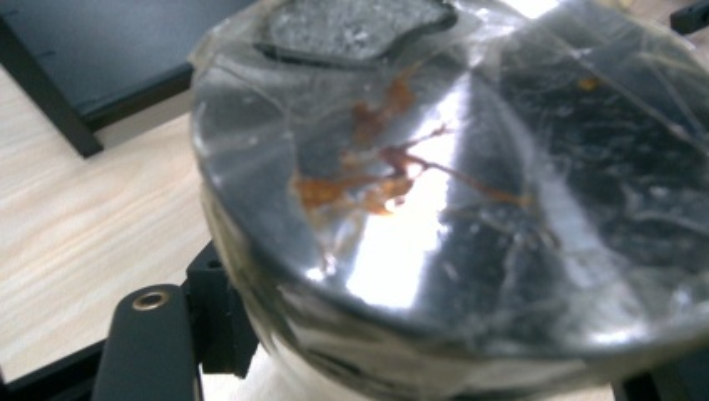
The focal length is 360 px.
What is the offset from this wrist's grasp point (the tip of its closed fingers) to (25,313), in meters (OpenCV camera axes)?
(-0.145, 0.039, 0.035)

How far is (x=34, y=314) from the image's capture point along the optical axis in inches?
5.83

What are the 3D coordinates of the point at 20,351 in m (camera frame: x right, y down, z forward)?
(-0.130, 0.059, 0.141)

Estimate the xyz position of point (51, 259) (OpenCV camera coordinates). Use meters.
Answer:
(-0.136, 0.026, 0.161)

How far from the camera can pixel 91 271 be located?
0.159 m

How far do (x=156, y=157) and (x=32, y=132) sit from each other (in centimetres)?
7.0

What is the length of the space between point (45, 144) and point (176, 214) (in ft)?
0.287

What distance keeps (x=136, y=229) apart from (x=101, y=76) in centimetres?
10.2

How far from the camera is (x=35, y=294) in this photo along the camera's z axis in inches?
5.99

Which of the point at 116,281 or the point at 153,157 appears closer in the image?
the point at 116,281

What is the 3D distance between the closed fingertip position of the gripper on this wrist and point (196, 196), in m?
0.117

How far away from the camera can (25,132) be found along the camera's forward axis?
0.645 ft

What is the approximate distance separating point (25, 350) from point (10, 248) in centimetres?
5.0

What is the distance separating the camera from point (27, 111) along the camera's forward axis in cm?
20.5

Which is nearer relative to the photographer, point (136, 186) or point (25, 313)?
point (25, 313)

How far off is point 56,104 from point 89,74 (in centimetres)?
4.5

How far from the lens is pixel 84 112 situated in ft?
0.613

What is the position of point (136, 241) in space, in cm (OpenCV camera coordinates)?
(-10.2, 1.9, 16.9)

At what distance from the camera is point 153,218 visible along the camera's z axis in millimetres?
177

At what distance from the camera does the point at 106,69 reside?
211 millimetres

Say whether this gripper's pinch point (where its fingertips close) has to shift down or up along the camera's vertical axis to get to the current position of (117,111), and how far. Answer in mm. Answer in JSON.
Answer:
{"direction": "up", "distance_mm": 57}

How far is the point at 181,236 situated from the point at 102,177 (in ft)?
0.187

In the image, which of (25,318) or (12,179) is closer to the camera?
(25,318)

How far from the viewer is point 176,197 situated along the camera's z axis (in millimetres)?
184
